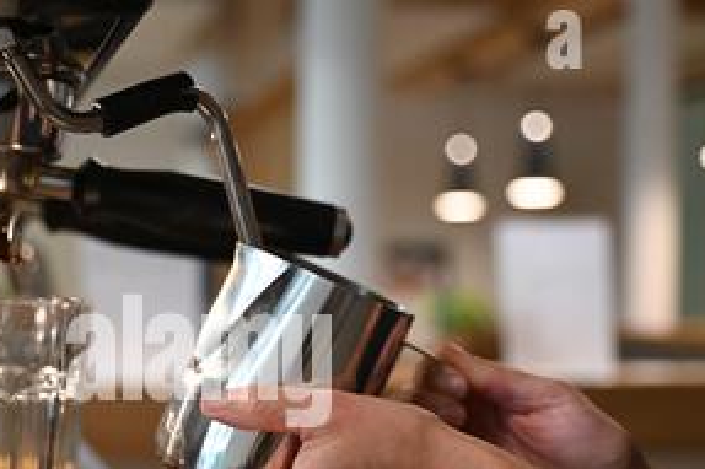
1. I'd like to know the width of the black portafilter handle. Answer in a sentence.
Measured across, the black portafilter handle comes to 3.0 cm.
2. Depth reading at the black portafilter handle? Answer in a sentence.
Judging by eye, the black portafilter handle is 82.0 cm from the camera.
